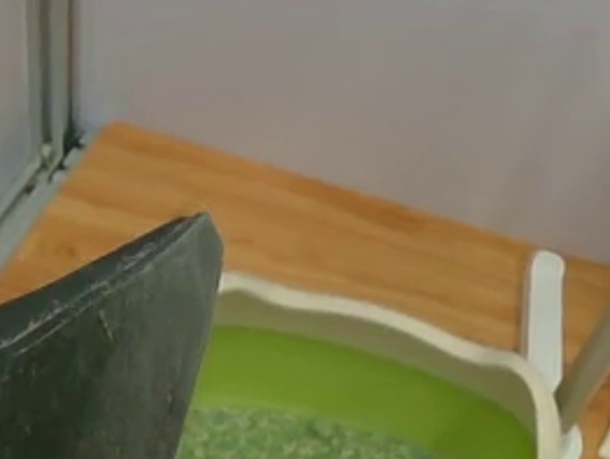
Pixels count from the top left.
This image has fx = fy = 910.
From this vantage point, how far off is the spot at [369, 101], in inches? Answer in JSON. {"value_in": 30.2}
Compute the norm of the vector from the spot at [369, 101] to the spot at [564, 276]. (in inches) Answer in JSON. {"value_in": 9.3}
Find the depth of the spot at [236, 161]. (in inches) Answer in JSON. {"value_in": 33.2}
I want to know how far the spot at [236, 161] is from the spot at [143, 334]. (in inches) Answer in JSON. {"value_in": 28.4}
the depth at the spot at [564, 276], in inches? Answer in JSON. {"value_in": 31.7}
Which is farther away in this picture, the spot at [525, 450] or the spot at [143, 334]? Answer in JSON. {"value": "spot at [525, 450]"}
Find the depth of the spot at [308, 380]. (in inches) Answer in JSON. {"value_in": 25.0}
